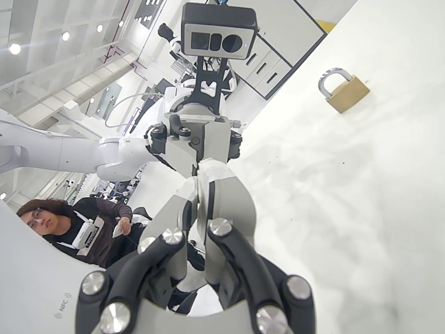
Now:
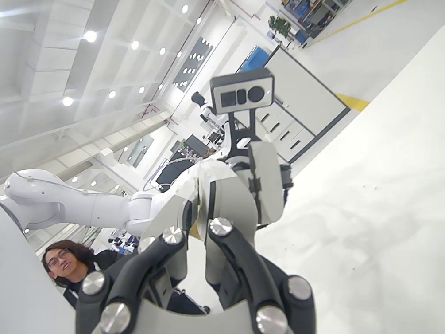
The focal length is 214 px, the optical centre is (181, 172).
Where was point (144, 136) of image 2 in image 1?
[110, 84]
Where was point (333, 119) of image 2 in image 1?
[310, 47]
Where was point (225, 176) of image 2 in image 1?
moved
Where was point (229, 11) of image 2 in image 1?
out of view
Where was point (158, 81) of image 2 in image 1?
[117, 17]
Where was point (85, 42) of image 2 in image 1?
out of view
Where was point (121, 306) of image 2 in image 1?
on the gripper
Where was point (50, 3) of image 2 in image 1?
out of view
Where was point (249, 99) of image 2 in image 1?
moved
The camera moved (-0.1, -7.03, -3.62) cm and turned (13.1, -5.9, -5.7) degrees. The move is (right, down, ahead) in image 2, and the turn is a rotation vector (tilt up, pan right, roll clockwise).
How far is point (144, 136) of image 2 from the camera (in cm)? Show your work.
In image 1: (110, 84)
Lens distortion: small
Corrected for the turn = (110, 84) rotated by (-13.1, 5.9, 5.7) degrees = (143, 134)
Parallax in y = 134 - 136 = -2 px, too small to triangulate
Depth ≈ 566.6 cm
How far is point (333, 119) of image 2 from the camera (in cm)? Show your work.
In image 1: (310, 47)
Lens distortion: too large to triangulate
Depth ≈ 209.2 cm
